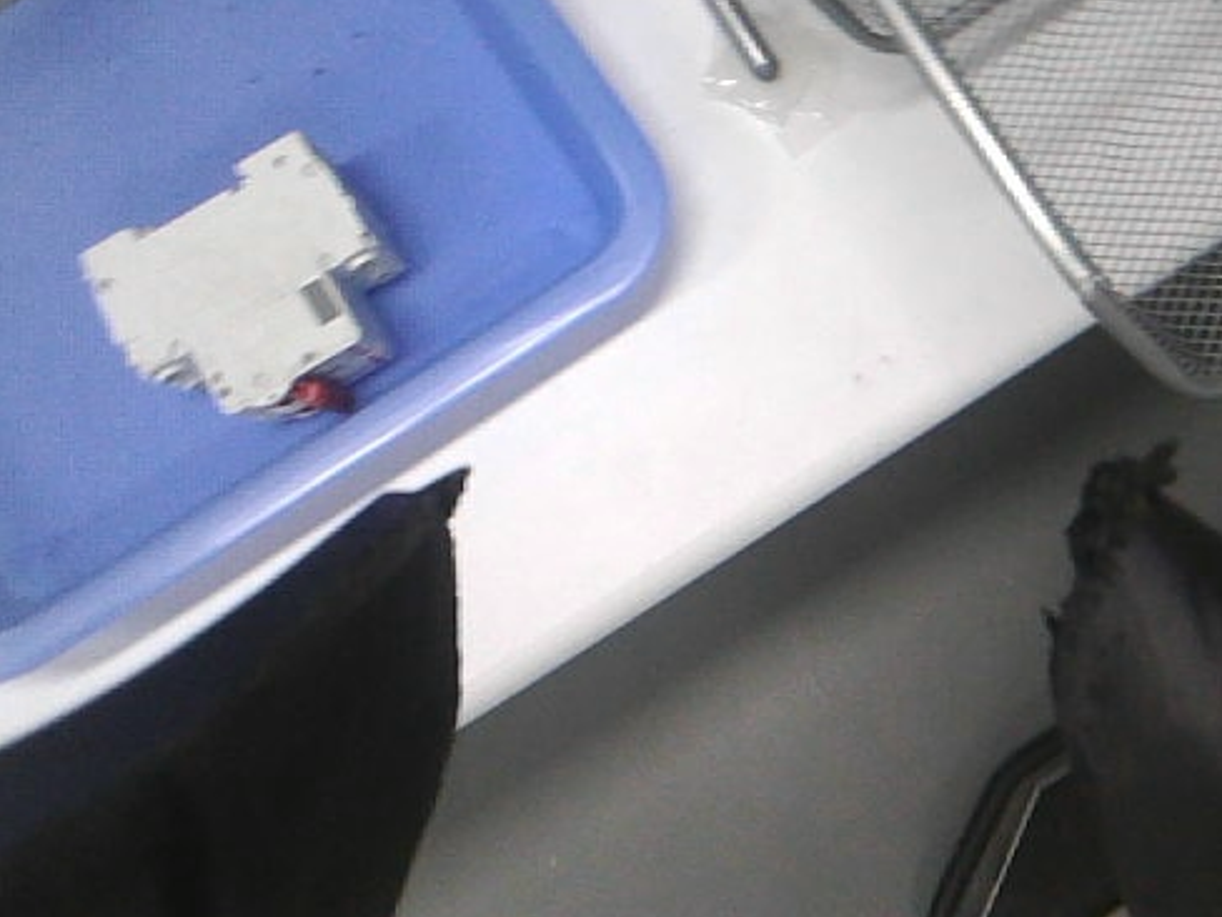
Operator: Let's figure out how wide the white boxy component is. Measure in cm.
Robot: 7.5 cm
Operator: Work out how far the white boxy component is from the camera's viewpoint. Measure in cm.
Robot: 35.4 cm
